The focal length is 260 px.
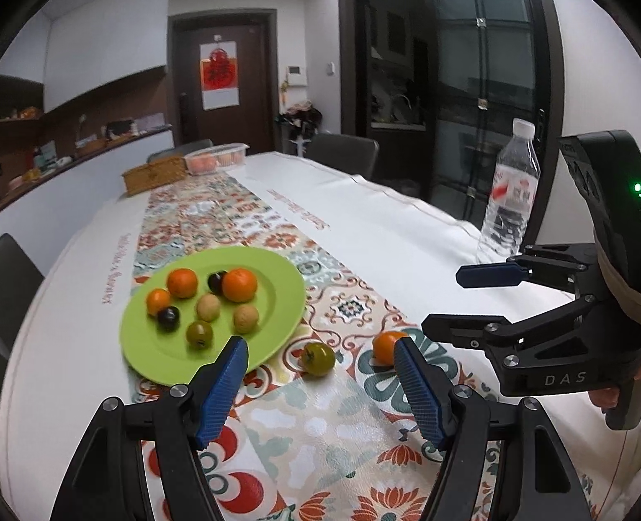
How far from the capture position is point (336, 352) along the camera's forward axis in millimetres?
223

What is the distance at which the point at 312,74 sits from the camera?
1.890 m

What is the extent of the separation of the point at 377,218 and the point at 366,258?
0.484ft

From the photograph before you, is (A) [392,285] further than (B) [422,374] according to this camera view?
Yes

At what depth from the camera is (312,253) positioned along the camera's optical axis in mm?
368

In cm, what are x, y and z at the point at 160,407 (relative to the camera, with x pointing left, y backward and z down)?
(5.2, -6.1, 4.6)

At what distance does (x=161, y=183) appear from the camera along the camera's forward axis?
810 mm

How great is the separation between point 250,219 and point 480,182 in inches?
48.72

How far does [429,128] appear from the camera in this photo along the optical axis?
1266 mm

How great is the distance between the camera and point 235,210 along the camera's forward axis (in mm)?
520

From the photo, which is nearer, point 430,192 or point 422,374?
point 422,374

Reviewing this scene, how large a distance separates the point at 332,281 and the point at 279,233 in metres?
0.154

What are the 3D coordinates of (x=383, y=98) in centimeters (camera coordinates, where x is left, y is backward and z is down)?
(-69.3, -240.6, -181.3)

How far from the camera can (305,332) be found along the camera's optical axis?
0.802 feet

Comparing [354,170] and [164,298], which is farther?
[354,170]

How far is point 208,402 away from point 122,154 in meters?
1.987

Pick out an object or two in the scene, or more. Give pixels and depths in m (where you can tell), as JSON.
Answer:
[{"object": "patterned runner", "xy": [324, 416], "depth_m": 0.171}, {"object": "water bottle", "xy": [510, 198]}, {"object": "tabletop", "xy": [387, 223], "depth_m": 0.452}, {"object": "green plate", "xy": [278, 320], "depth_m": 0.239}, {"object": "small orange fruit", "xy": [387, 346], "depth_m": 0.198}, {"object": "green tomato", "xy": [318, 357], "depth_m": 0.194}]

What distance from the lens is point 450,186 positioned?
132.2cm
